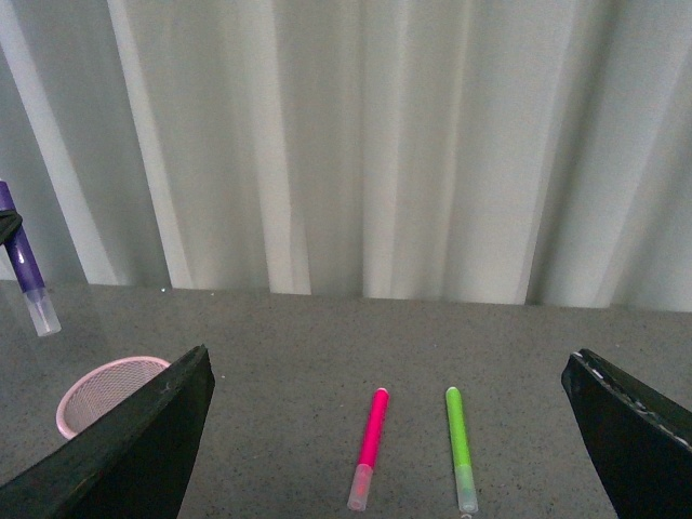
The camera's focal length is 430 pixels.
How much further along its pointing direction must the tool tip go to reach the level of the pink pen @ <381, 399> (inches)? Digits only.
9.7
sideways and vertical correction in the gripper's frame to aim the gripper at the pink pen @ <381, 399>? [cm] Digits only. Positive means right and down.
(2.8, 28.1)
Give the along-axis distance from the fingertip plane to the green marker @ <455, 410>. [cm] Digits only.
23.0
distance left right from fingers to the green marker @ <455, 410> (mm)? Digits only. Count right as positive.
103
